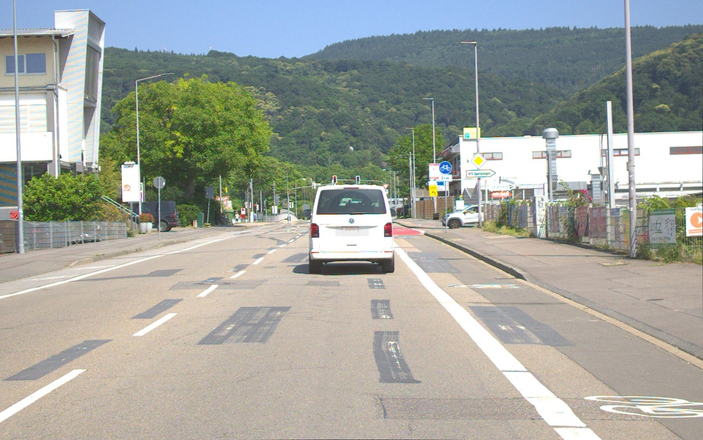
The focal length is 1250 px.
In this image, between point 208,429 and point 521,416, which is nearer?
point 208,429

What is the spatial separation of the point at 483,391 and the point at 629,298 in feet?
31.1

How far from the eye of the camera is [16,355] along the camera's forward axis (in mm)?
13039

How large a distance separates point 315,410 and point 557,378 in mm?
2742

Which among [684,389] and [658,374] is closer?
[684,389]

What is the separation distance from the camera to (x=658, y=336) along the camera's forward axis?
1453 centimetres

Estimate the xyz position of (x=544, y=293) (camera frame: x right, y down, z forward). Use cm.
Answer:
(331, 131, 2129)

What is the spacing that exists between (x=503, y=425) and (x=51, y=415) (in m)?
3.28

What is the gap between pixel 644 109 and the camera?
28.3 meters

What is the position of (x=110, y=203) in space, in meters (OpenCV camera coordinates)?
(-13.04, -0.65, 68.40)

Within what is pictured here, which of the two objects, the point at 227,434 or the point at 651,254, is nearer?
the point at 227,434

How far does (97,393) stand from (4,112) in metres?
62.4

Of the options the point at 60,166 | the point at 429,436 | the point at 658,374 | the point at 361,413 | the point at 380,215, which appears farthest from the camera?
the point at 60,166

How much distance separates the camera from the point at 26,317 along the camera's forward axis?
17773 mm

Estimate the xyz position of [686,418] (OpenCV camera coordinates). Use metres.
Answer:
(2.48, 1.49, 9.24)

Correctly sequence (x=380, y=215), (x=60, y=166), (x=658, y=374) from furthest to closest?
1. (x=60, y=166)
2. (x=380, y=215)
3. (x=658, y=374)

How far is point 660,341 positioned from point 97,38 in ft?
205

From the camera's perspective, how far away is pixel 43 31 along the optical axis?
6938 cm

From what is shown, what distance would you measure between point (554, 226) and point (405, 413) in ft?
110

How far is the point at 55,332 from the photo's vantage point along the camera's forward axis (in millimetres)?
15445

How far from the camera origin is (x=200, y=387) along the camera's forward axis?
10464mm

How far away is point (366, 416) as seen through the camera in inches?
352

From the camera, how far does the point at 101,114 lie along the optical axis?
254 feet
